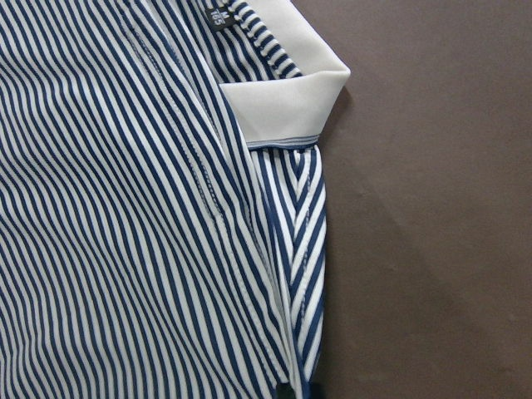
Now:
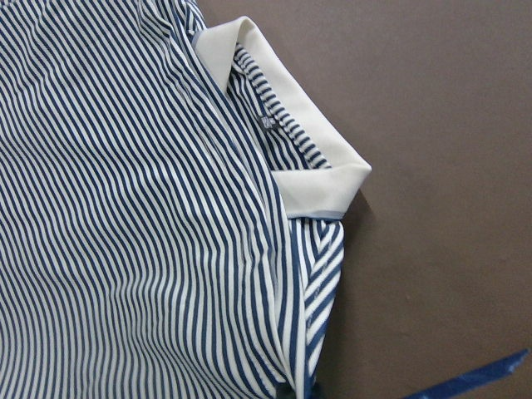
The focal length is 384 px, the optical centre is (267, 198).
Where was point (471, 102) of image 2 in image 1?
out of view
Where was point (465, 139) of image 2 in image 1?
out of view
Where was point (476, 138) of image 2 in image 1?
out of view
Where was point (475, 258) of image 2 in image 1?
out of view
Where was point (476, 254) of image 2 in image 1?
out of view
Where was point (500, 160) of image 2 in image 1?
out of view
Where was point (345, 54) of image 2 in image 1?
out of view
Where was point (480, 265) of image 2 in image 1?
out of view
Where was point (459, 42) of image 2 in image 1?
out of view
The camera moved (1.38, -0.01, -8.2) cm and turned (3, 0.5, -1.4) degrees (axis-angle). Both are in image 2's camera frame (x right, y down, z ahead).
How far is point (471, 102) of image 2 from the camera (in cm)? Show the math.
In image 1: out of view, so can't triangulate
Estimated depth ≈ 26.7 cm
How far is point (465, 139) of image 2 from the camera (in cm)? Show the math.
In image 1: out of view, so can't triangulate
Estimated depth ≈ 26.4 cm
